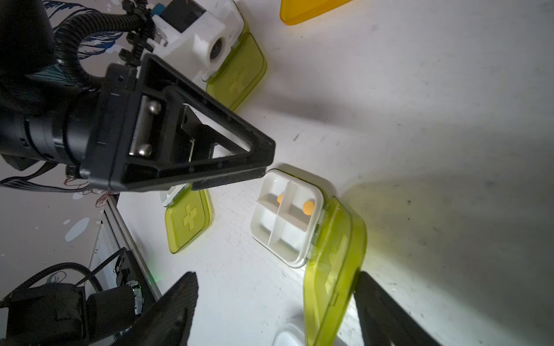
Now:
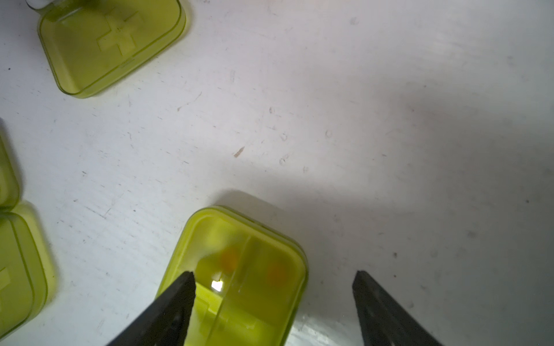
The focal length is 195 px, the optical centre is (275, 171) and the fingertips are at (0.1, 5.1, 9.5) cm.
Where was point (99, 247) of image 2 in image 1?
[229, 197]
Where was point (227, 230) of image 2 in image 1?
[281, 181]
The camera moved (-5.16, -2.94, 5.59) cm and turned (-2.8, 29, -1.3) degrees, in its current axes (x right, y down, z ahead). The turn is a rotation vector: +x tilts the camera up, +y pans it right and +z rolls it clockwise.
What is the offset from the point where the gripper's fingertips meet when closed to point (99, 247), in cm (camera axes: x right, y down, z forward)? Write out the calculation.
Match in image 1: (229, 197)
Lens distortion: small
Corrected for the turn = (229, 197) rotated by (2.8, -29, 1.3) degrees = (98, 191)
Parallax in y = 191 − 247 = -56 px
Pixels from centre = 191 − 171 = 20 px
Depth = (focal length × move down − pixels from centre × move ahead) ÷ parallax = (195 × (-2.94) − 20 × 5.59) ÷ (-56) = (-573.3 − 111.8) ÷ (-56) = -685.1 ÷ (-56) = 12.2 cm
Right of the camera ≈ -11.1 cm
Down from the camera ≈ 4.5 cm
Offset = (right, down, depth) − fingertips = (-11.1, 4.5, 12.2) − (0.1, 5.1, 9.5) = (-11.2, -0.6, 2.7) cm
If I closed now, would that point be between the fingertips? no
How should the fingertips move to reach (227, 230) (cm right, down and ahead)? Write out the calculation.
Match in image 1: (281, 181)
Lens distortion: small
Corrected for the turn = (281, 181) rotated by (2.8, -29, 1.3) degrees = (175, 171)
Parallax in y = 171 − 230 = -59 px
Pixels from centre = 171 − 171 = 0 px
Depth = (focal length × move down − pixels from centre × move ahead) ÷ parallax = (195 × (-2.94) − 0 × 5.59) ÷ (-59) = (-573.3 − 0) ÷ (-59) = -573.3 ÷ (-59) = 9.7 cm
Right of the camera = (x − centre x) × depth ÷ focal length = (227 − 275) × 9.7 ÷ 195 = -2.4 cm
Down from the camera = (y − centre y) × depth ÷ focal length = (230 − 171) × 9.7 ÷ 195 = 2.9 cm
Offset = (right, down, depth) − fingertips = (-2.4, 2.9, 9.7) − (0.1, 5.1, 9.5) = (-2.5, -2.2, 0.2) cm
If I closed now, would that point be between the fingertips? no
